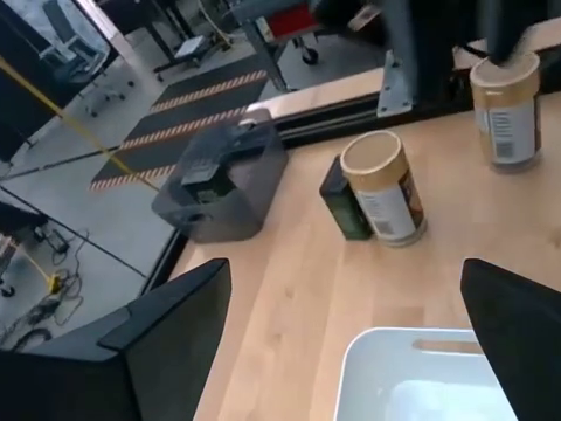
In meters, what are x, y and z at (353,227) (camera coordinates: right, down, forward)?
(0.079, 0.018, 0.402)

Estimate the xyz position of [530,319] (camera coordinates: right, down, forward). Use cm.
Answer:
(5.3, 2.3, 7.5)

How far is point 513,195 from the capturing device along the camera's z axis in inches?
14.28

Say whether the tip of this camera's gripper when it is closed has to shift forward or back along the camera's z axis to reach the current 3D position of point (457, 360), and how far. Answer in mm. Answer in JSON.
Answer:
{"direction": "forward", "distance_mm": 140}

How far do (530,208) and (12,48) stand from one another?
5623 millimetres

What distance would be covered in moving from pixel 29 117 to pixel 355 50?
4.04m

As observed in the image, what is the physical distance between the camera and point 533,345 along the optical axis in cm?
7.4

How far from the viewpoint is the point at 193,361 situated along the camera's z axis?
84 millimetres

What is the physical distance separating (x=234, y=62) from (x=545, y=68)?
11.654 ft

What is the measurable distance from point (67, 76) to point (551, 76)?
17.498ft

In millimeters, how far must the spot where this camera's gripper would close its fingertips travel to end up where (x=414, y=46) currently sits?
117

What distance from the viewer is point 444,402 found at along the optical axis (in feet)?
0.89

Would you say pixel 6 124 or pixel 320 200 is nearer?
pixel 320 200

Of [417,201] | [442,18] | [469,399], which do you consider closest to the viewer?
[442,18]

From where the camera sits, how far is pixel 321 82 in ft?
8.29

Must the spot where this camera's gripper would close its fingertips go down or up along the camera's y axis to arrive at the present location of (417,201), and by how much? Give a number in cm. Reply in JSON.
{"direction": "up", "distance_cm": 2.9}

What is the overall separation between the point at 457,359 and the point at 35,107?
558.0cm

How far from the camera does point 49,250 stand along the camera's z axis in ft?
9.14

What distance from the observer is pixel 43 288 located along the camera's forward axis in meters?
2.47

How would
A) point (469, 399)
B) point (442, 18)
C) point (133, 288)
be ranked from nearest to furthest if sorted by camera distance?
point (442, 18) < point (469, 399) < point (133, 288)

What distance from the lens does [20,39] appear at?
4602 mm

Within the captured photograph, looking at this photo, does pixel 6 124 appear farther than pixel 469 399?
Yes

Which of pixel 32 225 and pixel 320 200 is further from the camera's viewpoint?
pixel 32 225

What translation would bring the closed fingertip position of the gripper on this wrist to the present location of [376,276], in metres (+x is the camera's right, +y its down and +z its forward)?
(0.079, 0.047, 0.272)

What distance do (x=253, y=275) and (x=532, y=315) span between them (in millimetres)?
405

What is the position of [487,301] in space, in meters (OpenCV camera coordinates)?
(0.052, 0.023, 0.091)

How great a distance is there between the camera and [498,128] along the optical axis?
0.35 metres
